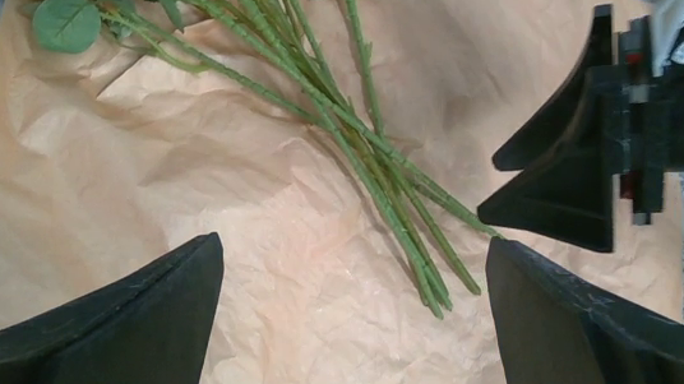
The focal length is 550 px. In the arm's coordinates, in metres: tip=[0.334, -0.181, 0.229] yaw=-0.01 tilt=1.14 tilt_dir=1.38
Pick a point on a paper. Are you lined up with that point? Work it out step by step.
Paper: pixel (135, 157)
Where the gripper would land, going straight down: (239, 286)
Offset right in the image: about -0.065 m
Offset up in the image: about 0.071 m
Image right, in the arm's axes = (cos(yaw), sin(yaw)) = (cos(-0.01), sin(-0.01)) = (1.000, -0.010)
Image up, in the arm's axes = (-sin(yaw), cos(yaw)) = (0.010, 1.000)
Move = offset right * image right + offset up * image up = -0.065 * (1.000, -0.010) + 0.071 * (0.010, 1.000) = (-0.064, 0.072) m
Target = tip + move = (0.334, -0.181) + (-0.064, 0.072) = (0.270, -0.109) m
Distance to move = sqrt((-0.064)^2 + 0.072^2) = 0.096 m
Lined up (within 0.02 m)? 0.096 >= 0.02, so no
